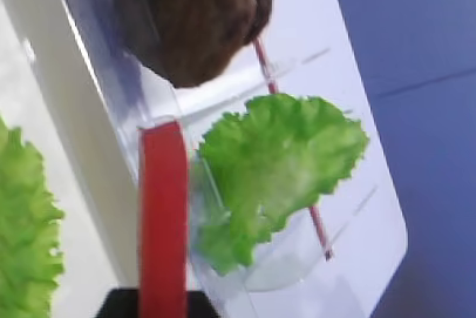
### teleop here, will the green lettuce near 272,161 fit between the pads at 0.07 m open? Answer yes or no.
no

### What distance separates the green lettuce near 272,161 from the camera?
It's 0.323 m away.

